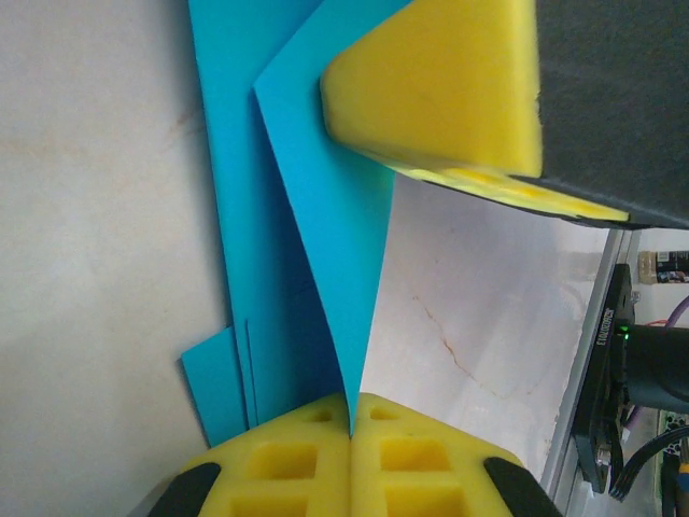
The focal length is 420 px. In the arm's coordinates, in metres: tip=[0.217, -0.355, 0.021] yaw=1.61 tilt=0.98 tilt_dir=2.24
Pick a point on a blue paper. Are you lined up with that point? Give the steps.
Blue paper: at (338, 189)
Spot straight below the gripper: (327, 409)
Error right in the picture ≈ -0.011 m, ignoring height (the point only appears right of the landing spot because of the viewpoint)
Error up in the picture ≈ 0.048 m
Picture right, in the arm's axes = (cos(yaw), sin(yaw)) = (cos(1.61), sin(1.61)) = (-0.039, 0.999)
Picture up, in the arm's axes = (-sin(yaw), cos(yaw)) = (-0.999, -0.039)
Move = error right * picture right + error up * picture up = -0.011 * (-0.039, 0.999) + 0.048 * (-0.999, -0.039) = (-0.048, -0.013) m
Target = tip + move = (0.217, -0.355) + (-0.048, -0.013) = (0.169, -0.368) m
Distance to move = sqrt((-0.048)^2 + (-0.013)^2) = 0.050 m
Lined up (within 0.02 m)? 0.050 >= 0.02, so no
